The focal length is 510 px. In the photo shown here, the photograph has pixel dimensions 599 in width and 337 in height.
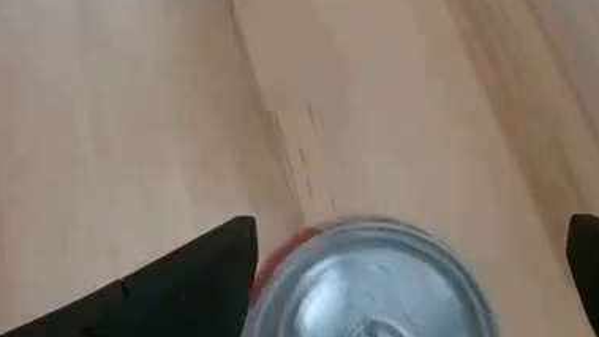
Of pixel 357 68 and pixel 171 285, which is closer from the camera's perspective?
pixel 171 285

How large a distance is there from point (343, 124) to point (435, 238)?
0.234 ft

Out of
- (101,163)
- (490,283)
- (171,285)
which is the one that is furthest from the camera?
(101,163)

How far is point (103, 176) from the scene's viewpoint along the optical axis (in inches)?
9.82

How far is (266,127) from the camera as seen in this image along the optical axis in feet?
0.840

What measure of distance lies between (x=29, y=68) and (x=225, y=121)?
9.8 centimetres

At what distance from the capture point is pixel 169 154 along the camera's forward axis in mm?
252

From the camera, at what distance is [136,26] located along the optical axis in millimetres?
274

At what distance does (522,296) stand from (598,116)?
0.355 feet

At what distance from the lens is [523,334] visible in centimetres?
22.3

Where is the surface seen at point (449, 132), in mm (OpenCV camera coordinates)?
(76, -18, 254)

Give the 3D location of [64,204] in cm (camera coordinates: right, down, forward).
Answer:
(-10.3, 1.6, 24.5)

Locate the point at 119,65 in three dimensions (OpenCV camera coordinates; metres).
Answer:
(-0.088, -0.051, 0.267)

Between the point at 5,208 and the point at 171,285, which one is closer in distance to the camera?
the point at 171,285

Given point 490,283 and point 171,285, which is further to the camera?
point 490,283

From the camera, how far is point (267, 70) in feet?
0.873

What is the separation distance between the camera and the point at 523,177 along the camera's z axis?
24.6cm

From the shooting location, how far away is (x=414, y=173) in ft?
0.813

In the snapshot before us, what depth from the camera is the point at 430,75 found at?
265mm

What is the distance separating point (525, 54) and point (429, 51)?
55 mm

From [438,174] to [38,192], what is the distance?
0.183 m

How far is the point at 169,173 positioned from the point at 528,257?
0.173 meters

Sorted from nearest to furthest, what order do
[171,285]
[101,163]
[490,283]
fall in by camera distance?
[171,285] < [490,283] < [101,163]
